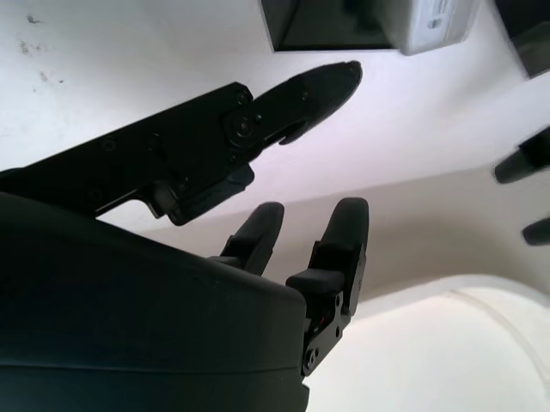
What's the distance to pixel (479, 27) from the camera position? In cm, please. 24.2 cm.
what depth is pixel (538, 332) at
In cm, please. 91.5 cm.
Which is at less depth: pixel (311, 158) or pixel (363, 177)? Pixel (311, 158).
Next: pixel (205, 75) or pixel (360, 45), which is closer to the camera? Pixel (360, 45).
Guess how far pixel (78, 93) is from the lens. In cm, please. 20.6 cm.
Any idea how far pixel (78, 93) is from pixel (538, 332)? In cm, please. 116.5 cm.
